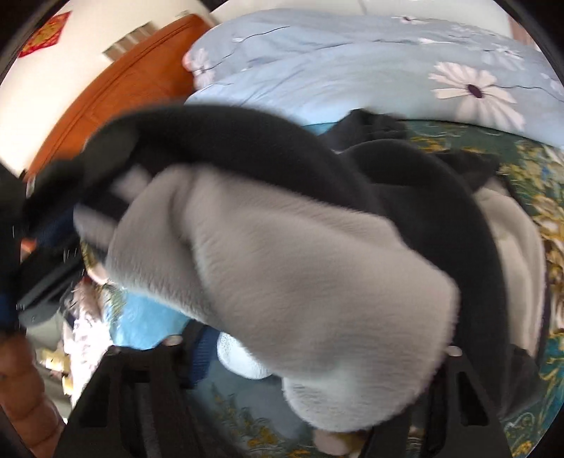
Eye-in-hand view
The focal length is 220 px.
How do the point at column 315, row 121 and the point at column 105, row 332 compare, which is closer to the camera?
The point at column 315, row 121
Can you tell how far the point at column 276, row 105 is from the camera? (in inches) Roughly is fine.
~16 inches
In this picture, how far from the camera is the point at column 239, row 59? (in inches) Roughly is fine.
~23 inches
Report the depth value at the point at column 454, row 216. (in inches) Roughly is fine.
~7 inches
